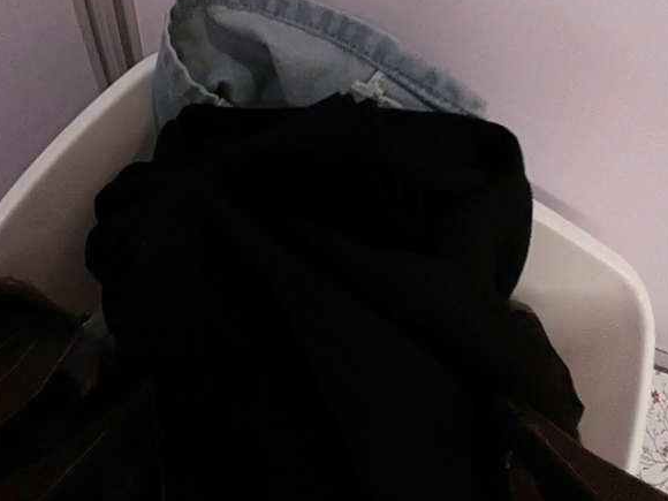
how far do I still have to push forward to be even with the cloth @ [240, 45]
[A] 0.04 m [B] 0.14 m [C] 0.25 m [D] 0.08 m
[B] 0.14 m
Tell me how to nudge the arm so it's aiming right at the cloth @ [240, 45].
[A] 0.04 m to the right / 0.09 m up [B] 0.04 m to the right / 0.09 m down [C] 0.04 m to the left / 0.09 m down [D] 0.04 m to the left / 0.09 m up
[D] 0.04 m to the left / 0.09 m up
